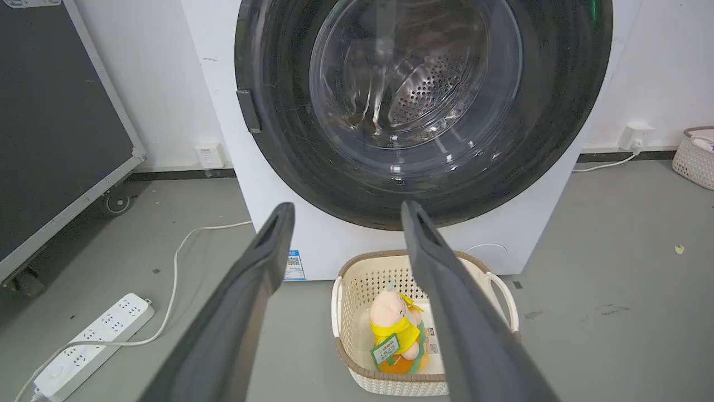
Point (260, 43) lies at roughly 339 mm from the camera.
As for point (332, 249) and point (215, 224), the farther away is point (215, 224).
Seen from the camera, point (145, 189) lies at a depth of 1151 mm.
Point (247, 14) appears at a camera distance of 318 mm.
